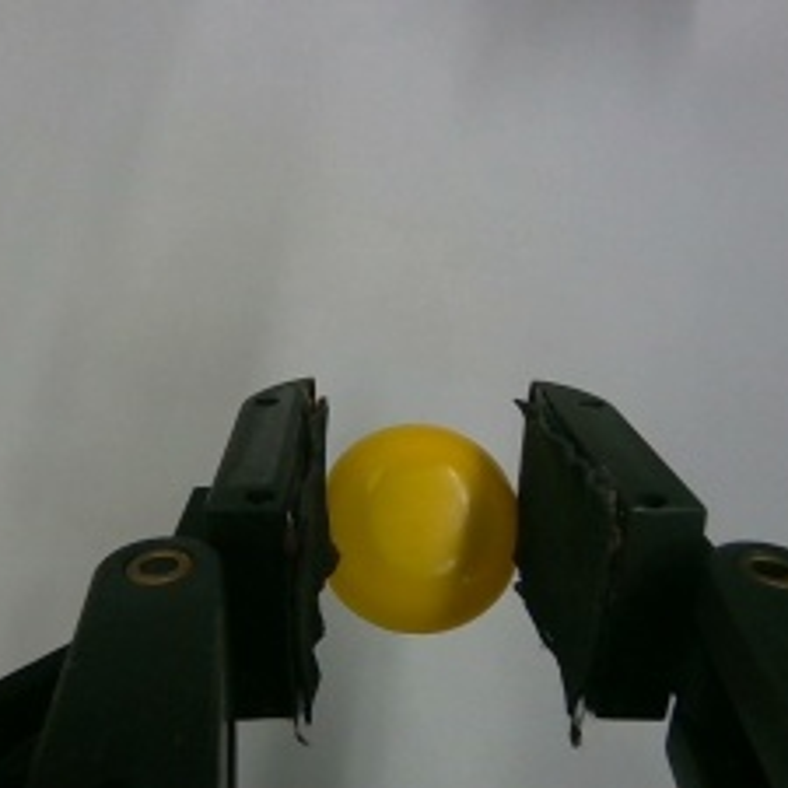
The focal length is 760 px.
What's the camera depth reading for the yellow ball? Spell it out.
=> nine centimetres
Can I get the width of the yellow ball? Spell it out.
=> two centimetres
